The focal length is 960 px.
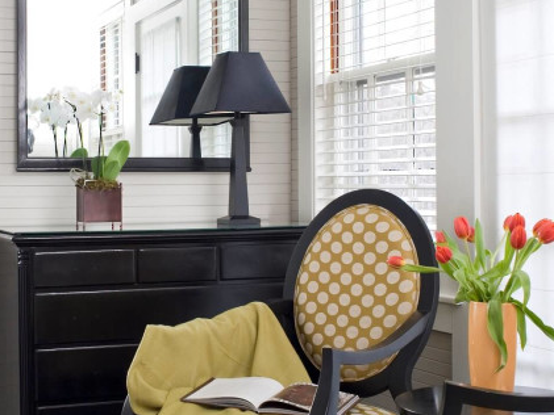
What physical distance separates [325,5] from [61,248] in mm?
1464

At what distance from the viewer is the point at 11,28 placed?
3665 mm

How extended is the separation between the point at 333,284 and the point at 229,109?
0.85 metres

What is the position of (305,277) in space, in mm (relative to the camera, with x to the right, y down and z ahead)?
(89, 220, 3031)

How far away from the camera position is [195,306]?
3392mm

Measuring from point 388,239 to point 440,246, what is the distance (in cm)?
34

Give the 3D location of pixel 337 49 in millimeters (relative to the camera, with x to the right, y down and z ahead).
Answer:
(235, -619, 3790)

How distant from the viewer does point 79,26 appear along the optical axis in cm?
373

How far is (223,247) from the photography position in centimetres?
345

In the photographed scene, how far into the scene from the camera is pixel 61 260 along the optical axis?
3192mm

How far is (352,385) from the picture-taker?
2854mm

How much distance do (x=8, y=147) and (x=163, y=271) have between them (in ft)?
2.80

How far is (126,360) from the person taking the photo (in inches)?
129

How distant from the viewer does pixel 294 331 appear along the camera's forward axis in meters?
3.02

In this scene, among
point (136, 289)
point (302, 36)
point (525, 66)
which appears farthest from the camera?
point (302, 36)

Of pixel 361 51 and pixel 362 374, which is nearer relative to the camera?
pixel 362 374

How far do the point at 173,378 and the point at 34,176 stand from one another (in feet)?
4.43

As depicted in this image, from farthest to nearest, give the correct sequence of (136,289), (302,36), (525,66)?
(302,36), (136,289), (525,66)

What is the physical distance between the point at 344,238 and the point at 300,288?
0.21 m

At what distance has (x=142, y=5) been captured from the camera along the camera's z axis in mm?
3839

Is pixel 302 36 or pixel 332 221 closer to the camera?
pixel 332 221

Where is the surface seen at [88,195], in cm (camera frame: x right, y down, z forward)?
(-70, -5, 352)

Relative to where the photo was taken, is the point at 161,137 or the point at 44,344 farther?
the point at 161,137
